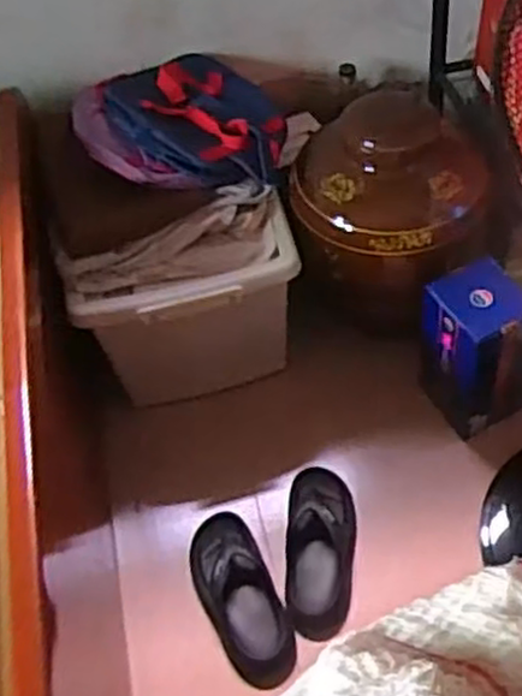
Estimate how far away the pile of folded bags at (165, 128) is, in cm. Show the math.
Opposite edges: (71, 120), (287, 120)
True span across the line of sight ~ 38.1 cm
Apparent span = 287 - 71 = 216 px
Focal length ~ 850 px
Depth = focal length * true span / apparent span = 850 * 38.1 / 216 = 149.9 cm
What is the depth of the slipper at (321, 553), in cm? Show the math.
Opposite edges: (325, 467), (314, 642)
True span across the line of sight ~ 27.9 cm
Apparent span = sqrt((325 - 314)**2 + (642 - 467)**2) = 175 px
Depth = focal length * true span / apparent span = 850 * 27.9 / 175 = 135.5 cm
